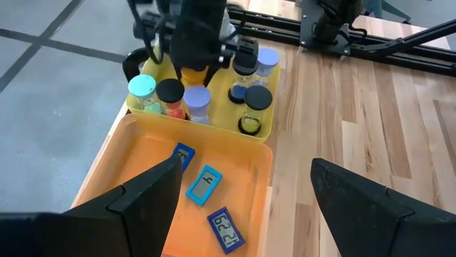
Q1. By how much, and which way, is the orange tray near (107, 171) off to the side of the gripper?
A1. left by 20.8 cm

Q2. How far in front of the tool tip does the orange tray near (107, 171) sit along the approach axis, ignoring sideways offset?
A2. 22.9 cm

